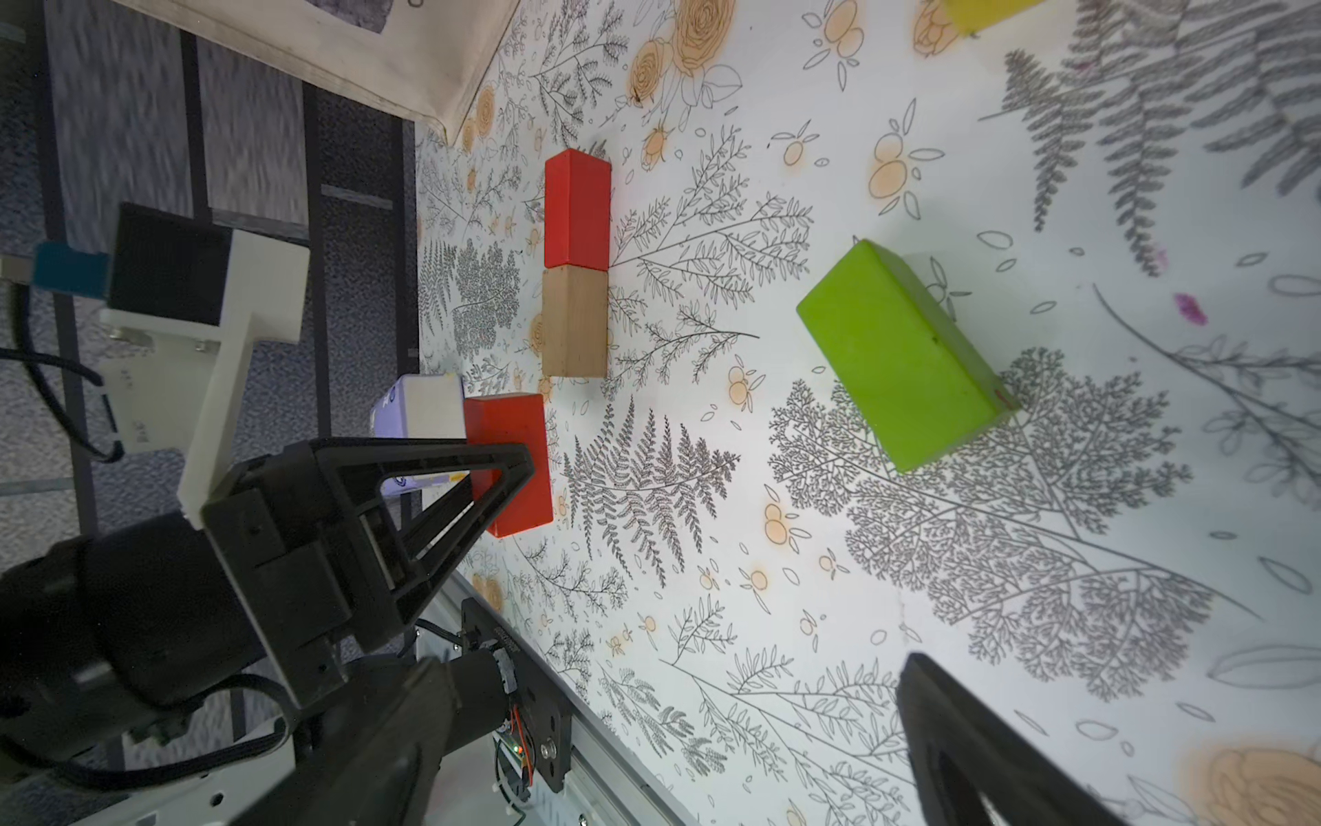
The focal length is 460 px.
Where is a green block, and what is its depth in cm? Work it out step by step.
Pixel: (924, 388)
Edges: (834, 266), (962, 443)
Size in the image = sqrt((962 - 834)^2 + (443 - 266)^2) = 218 px
Physical size ≈ 6.1 cm
Depth = focal length * physical size / size in the image = 460 * 6.1 / 218 = 12.9 cm
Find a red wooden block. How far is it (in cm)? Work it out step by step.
Pixel: (575, 173)
Edges: (545, 209), (609, 210)
Size in the image = sqrt((609 - 545)^2 + (210 - 209)^2) = 64 px
Physical size ≈ 3.8 cm
Depth = focal length * physical size / size in the image = 460 * 3.8 / 64 = 27.3 cm
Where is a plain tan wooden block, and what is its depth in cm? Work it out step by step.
Pixel: (575, 288)
Edges: (542, 320), (606, 321)
Size in the image = sqrt((606 - 542)^2 + (321 - 320)^2) = 64 px
Physical size ≈ 3.9 cm
Depth = focal length * physical size / size in the image = 460 * 3.9 / 64 = 28.0 cm
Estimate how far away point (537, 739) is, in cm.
35.4
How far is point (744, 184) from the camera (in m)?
0.207
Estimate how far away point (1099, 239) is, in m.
0.124
